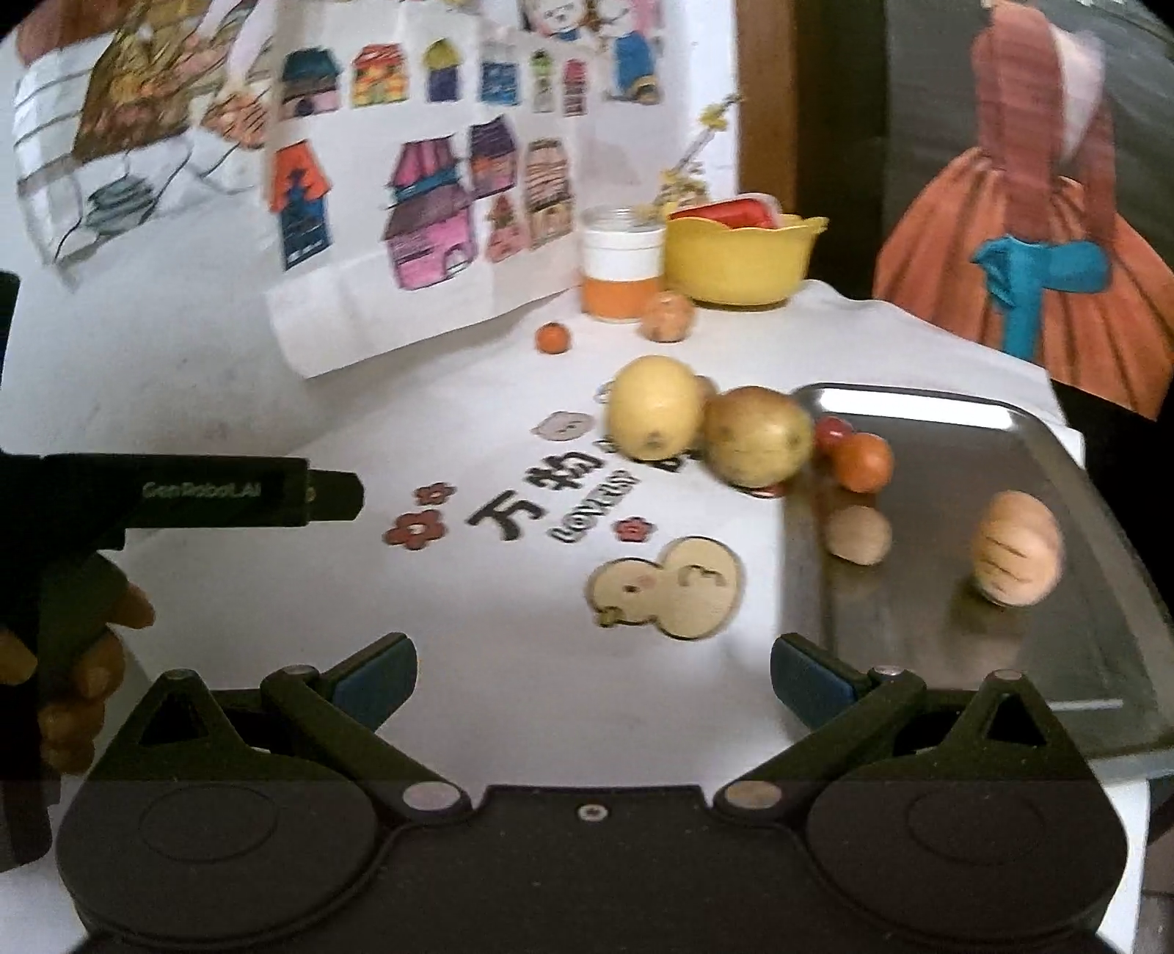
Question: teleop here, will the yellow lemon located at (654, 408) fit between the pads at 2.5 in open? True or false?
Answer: true

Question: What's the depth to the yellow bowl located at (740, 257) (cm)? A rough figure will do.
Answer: 48 cm

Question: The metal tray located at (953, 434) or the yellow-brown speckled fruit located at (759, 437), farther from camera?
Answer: the metal tray

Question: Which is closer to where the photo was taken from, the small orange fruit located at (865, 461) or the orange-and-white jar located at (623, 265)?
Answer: the small orange fruit

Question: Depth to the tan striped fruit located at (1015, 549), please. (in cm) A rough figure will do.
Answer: 17 cm

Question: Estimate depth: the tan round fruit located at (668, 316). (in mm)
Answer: 443 mm

